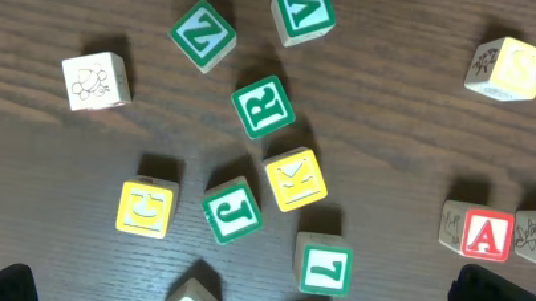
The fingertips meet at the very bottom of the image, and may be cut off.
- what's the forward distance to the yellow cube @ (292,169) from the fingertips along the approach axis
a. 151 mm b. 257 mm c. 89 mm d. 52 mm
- a
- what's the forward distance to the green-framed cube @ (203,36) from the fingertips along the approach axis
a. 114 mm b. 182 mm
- b
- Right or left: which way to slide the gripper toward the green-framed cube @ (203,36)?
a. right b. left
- b
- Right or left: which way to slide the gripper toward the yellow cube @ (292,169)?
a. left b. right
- b
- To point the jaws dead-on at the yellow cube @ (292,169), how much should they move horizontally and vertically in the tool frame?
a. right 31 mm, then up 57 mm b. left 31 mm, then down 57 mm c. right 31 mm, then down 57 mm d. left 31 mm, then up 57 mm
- c
